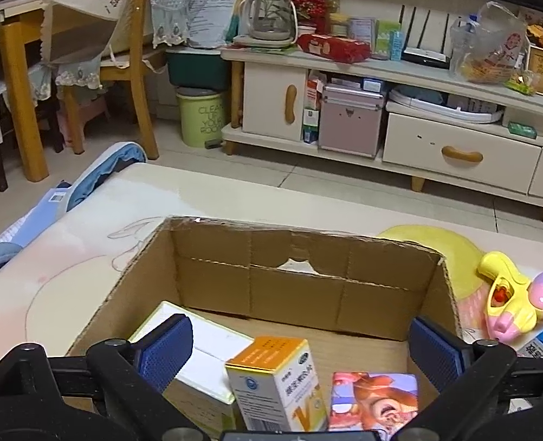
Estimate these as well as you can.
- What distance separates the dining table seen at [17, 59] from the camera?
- 1.088 meters
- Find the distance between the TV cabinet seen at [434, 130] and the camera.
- 1.193 meters
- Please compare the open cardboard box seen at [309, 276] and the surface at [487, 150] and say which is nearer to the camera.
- The open cardboard box seen at [309, 276]
